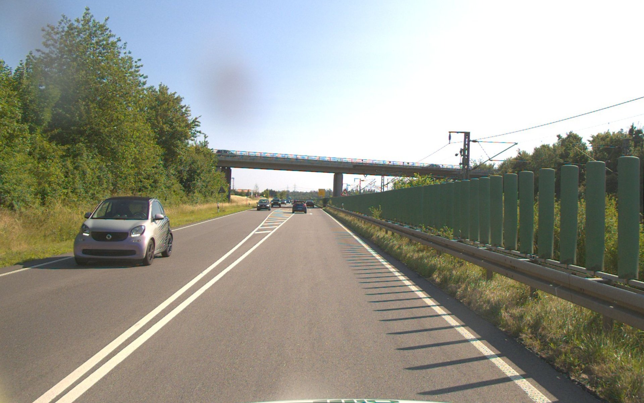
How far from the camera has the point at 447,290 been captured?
31.7 ft

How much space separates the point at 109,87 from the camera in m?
28.0

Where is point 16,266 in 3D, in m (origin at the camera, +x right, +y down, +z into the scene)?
(-7.06, 1.48, 12.33)

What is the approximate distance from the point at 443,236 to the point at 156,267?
6653mm

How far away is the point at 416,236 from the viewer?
1541cm

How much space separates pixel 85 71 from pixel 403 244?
2264 cm

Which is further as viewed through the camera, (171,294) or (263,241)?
(263,241)

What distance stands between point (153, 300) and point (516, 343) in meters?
5.33

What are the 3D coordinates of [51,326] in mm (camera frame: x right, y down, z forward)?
(-3352, 1489, 6582)

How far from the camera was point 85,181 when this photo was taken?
26.7 meters

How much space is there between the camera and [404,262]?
14347 millimetres

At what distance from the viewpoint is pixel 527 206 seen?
27.1ft

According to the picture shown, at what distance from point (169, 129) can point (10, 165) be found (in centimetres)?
2546

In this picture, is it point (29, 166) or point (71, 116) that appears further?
point (71, 116)

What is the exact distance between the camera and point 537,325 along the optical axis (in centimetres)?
652

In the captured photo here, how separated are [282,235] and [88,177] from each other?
10187 millimetres

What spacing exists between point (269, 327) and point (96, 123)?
78.6ft

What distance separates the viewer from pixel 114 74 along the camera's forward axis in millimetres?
28974

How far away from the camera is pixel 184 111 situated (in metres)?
46.4

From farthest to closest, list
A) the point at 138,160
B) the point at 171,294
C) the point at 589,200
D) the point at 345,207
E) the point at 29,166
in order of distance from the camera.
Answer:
the point at 345,207 > the point at 138,160 > the point at 29,166 > the point at 171,294 > the point at 589,200

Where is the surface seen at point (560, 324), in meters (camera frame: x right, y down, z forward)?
(2.79, 1.44, 6.48)

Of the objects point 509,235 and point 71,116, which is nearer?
point 509,235

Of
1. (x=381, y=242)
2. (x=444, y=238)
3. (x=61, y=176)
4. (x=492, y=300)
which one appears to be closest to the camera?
(x=492, y=300)
